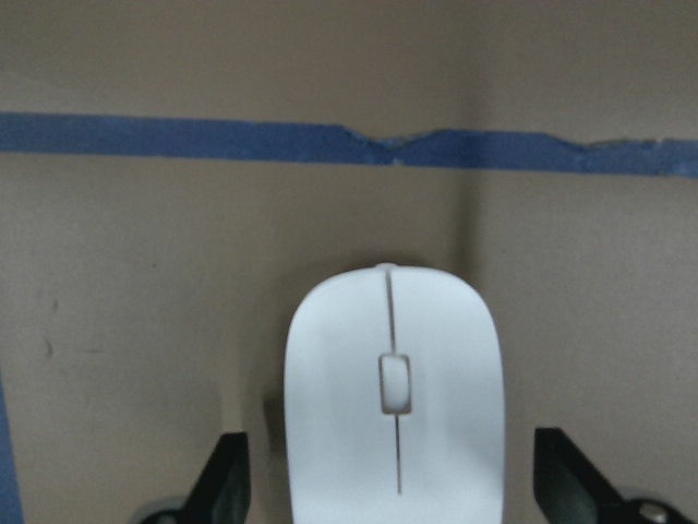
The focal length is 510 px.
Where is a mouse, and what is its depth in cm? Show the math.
Pixel: (394, 382)
Edges: (285, 393), (503, 393)
Apparent span = 503 - 285 = 218 px
True span ~ 5.6 cm
Distance from the camera = focal length * true span / apparent span = 510 * 5.6 / 218 = 13.1 cm
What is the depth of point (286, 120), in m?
0.132
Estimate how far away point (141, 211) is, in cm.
13.7
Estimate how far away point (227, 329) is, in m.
0.147
